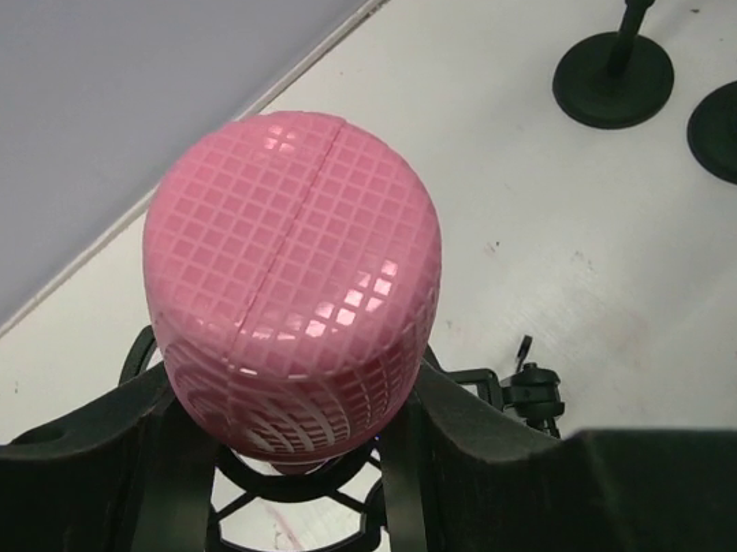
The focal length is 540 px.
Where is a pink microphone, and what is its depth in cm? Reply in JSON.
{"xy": [291, 237], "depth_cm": 7.7}
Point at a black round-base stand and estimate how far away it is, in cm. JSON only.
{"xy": [724, 123], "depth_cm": 48.5}
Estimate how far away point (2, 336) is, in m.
0.638
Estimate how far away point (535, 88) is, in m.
0.563
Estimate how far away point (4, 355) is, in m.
0.627
